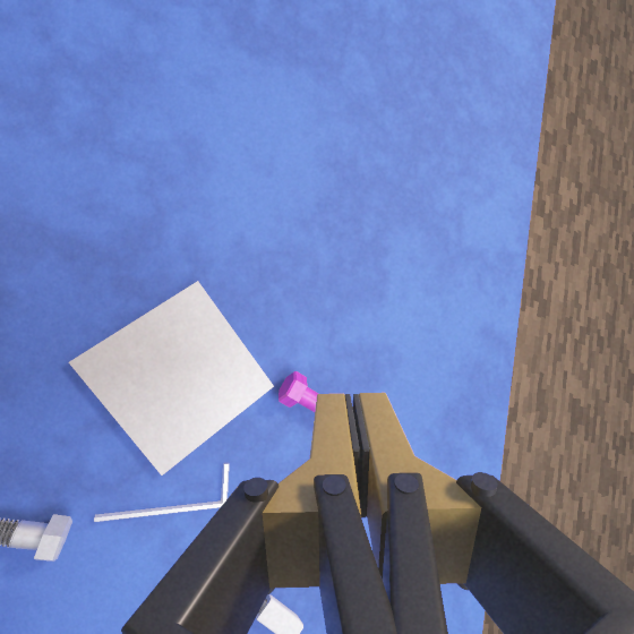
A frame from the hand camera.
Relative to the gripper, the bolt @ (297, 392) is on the left.
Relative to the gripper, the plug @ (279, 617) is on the left.
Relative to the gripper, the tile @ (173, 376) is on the left.
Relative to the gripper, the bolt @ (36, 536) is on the left.
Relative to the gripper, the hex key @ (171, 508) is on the left.
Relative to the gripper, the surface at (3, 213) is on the left.
